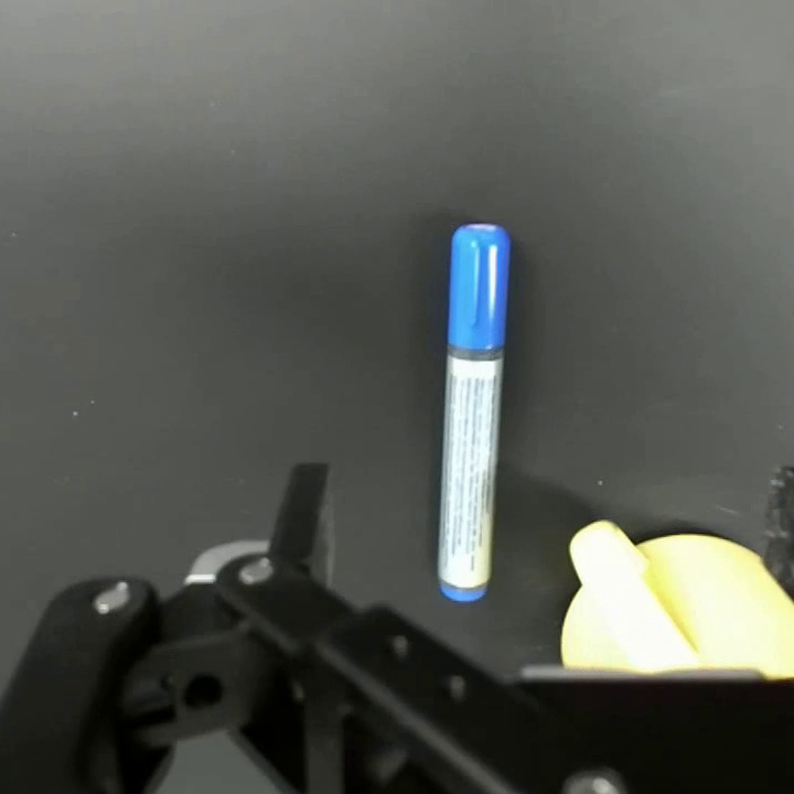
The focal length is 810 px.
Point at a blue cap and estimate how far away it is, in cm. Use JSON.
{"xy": [479, 240], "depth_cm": 24.3}
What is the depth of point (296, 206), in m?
0.25
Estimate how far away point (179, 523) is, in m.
0.29
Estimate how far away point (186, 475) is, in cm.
28.4
